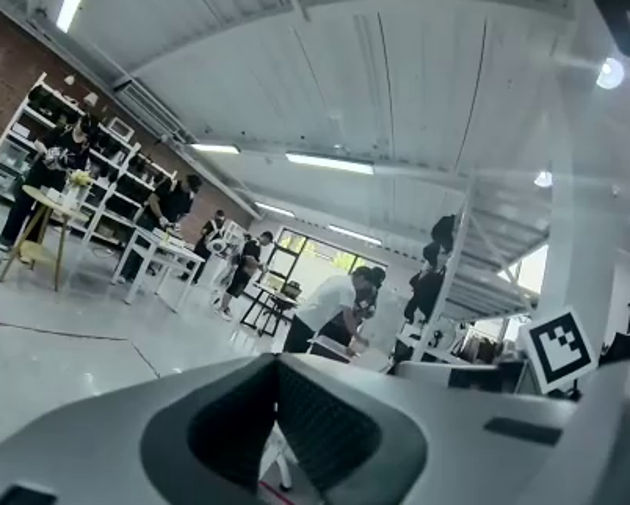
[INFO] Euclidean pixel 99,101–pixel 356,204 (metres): 5.21
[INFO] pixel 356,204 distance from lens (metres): 4.59
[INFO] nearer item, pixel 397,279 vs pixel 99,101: pixel 99,101
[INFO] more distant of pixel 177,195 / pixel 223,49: pixel 177,195
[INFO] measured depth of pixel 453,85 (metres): 1.57
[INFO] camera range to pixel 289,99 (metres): 2.46
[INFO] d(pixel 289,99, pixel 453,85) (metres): 1.75
